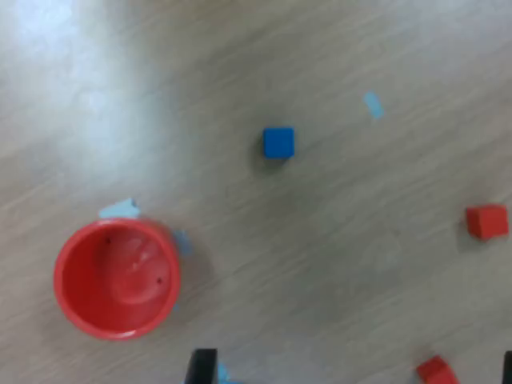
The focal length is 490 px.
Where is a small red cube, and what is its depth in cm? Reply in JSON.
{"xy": [488, 220], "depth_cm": 44.2}
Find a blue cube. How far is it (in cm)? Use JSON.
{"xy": [278, 139], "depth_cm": 42.4}
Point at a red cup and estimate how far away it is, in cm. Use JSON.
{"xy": [116, 275], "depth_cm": 44.7}
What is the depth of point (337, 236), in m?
0.462
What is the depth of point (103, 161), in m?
0.444
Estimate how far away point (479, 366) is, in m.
0.481
